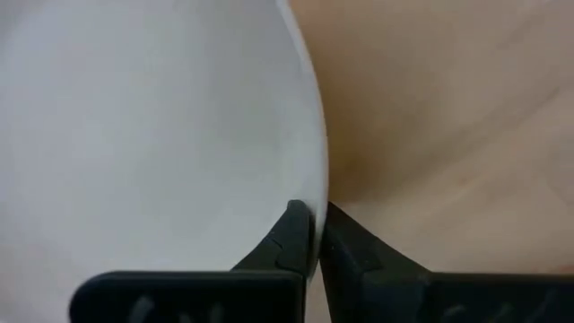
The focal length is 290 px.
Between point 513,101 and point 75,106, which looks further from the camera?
point 75,106

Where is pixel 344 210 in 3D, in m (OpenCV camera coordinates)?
(0.022, 0.018, 0.116)

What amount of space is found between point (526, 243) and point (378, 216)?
0.05m

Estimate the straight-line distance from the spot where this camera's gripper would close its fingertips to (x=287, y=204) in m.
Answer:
0.01

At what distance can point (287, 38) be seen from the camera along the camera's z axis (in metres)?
0.09

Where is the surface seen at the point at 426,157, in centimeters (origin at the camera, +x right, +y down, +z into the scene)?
(4.7, -0.2, 9.9)

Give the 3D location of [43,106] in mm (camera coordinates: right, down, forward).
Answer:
(-122, -29, 143)

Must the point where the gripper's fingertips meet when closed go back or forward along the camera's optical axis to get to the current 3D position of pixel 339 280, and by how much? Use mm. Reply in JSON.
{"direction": "back", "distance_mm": 37}

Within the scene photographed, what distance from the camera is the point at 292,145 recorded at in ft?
0.34

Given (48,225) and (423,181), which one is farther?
(48,225)

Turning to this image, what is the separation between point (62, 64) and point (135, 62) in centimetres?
4.2

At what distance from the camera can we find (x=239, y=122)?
11.2cm

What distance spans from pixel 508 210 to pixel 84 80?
17.9cm

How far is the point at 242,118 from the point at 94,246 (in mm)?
121

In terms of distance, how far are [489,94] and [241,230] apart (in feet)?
0.34

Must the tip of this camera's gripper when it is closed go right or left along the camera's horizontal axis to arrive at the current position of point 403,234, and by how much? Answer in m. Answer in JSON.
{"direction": "right", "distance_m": 0.034}

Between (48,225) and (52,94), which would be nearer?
(52,94)

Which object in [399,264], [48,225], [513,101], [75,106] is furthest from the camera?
[48,225]

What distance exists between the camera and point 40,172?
0.513ft

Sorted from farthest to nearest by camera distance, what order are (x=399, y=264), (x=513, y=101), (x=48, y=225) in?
(x=48, y=225), (x=513, y=101), (x=399, y=264)

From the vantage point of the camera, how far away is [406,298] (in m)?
0.04

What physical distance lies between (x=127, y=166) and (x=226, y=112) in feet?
0.22

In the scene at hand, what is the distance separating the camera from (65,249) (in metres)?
0.16

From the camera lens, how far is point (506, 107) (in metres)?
0.09

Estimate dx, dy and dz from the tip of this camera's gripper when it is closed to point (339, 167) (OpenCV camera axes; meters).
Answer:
(0.009, -0.018, 0.000)

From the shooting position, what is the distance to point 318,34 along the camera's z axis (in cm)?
9.4

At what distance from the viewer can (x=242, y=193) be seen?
12.4 centimetres
